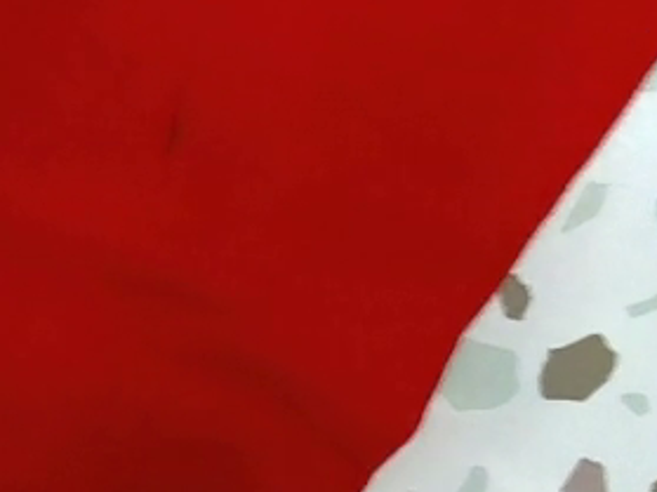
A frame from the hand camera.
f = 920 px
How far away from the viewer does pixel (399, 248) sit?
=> 216 mm
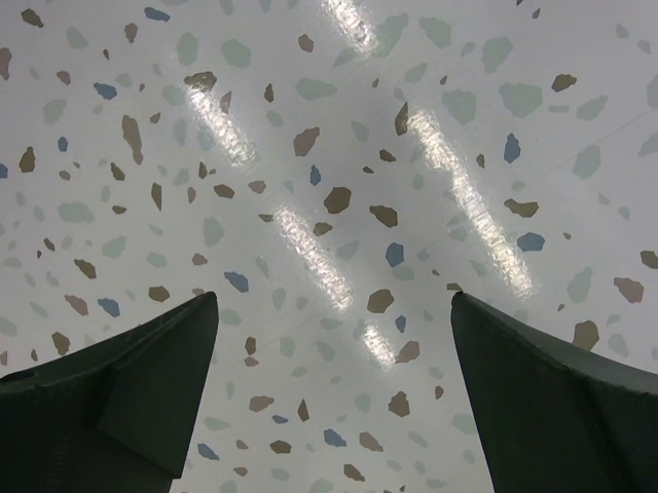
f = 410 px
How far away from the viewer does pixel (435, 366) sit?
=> 270 mm
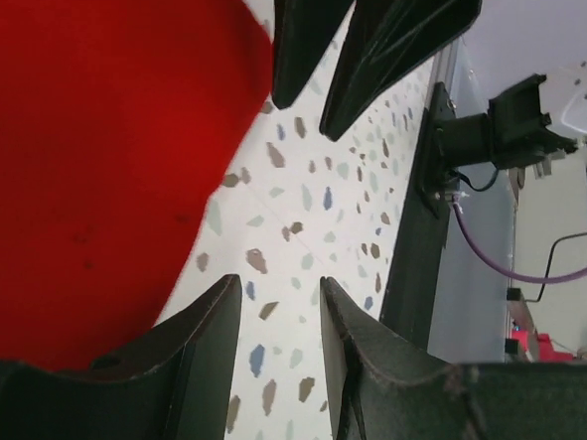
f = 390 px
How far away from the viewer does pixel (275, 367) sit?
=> 247 mm
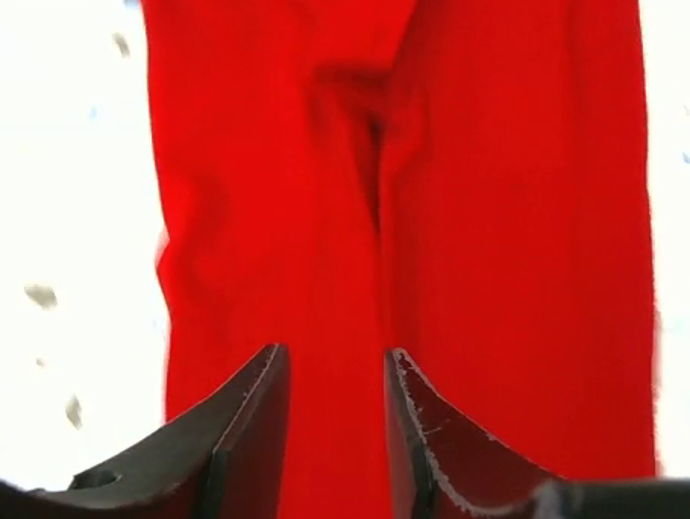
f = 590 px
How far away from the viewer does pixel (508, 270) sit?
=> 235 mm
